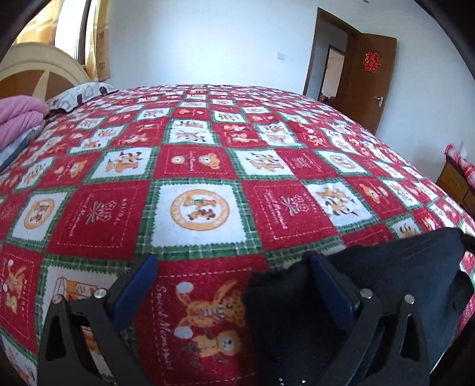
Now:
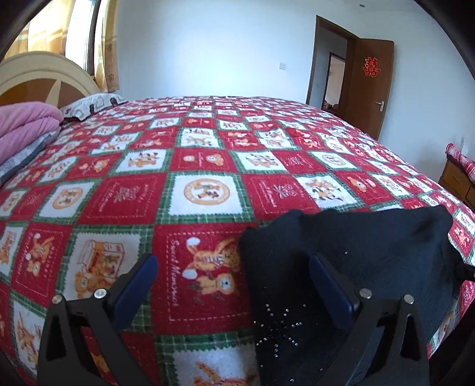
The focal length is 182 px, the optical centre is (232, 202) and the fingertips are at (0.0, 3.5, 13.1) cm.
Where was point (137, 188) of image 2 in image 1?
[113, 204]
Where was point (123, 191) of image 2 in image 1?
[97, 207]
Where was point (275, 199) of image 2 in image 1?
[285, 217]
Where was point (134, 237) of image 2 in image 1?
[110, 277]
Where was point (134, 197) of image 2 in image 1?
[110, 216]
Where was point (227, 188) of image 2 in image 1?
[225, 204]
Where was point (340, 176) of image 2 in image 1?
[352, 183]
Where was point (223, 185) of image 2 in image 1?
[220, 198]
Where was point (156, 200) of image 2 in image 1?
[135, 223]
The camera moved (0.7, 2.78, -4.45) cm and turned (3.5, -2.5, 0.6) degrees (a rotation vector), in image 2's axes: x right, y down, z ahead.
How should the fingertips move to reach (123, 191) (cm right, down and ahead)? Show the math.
Same point in image 1: (97, 207)
Lens distortion: too large to triangulate
Estimated depth ~ 18.7 cm
Right of the camera ~ -12.7 cm
Down from the camera ~ -1.4 cm
From the fingertips = (right, down, depth) - fingertips = (-12.7, -1.4, 18.7) - (0.0, 3.5, 13.1) = (-12.7, -4.9, 5.6) cm
Between the fingers? no
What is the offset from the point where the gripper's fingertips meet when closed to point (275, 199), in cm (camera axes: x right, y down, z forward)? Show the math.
Same point in image 1: (285, 217)
Lens distortion: small
Without the rotation = (285, 217) rotated by (-3.5, 2.5, -0.6) degrees = (294, 228)
Disparity in y = 228 - 199 = 29 px
Pixels from centre = 228 - 202 = 26 px
Depth = (focal length * move down - pixels from centre * move ahead) / disparity = (182 * 2.78 - 26 * (-4.45)) / 29 = (505.96 - (-115.7)) / 29 = 621.66 / 29 = 21.4 cm
Right of the camera ~ 5.2 cm
Down from the camera ~ -0.4 cm
From the fingertips = (right, down, depth) - fingertips = (5.2, -0.4, 21.4) - (0.0, 3.5, 13.1) = (5.2, -3.9, 8.3) cm
Between the fingers? no
